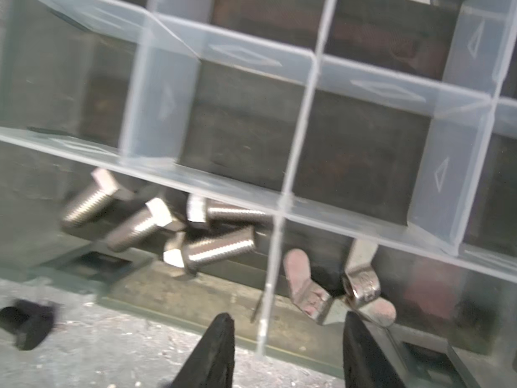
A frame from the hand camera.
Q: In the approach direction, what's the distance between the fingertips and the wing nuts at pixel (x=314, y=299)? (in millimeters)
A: Around 51 millimeters forward.
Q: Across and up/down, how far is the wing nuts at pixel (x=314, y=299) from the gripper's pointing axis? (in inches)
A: Move the gripper 0.6 inches right and 1.7 inches down.
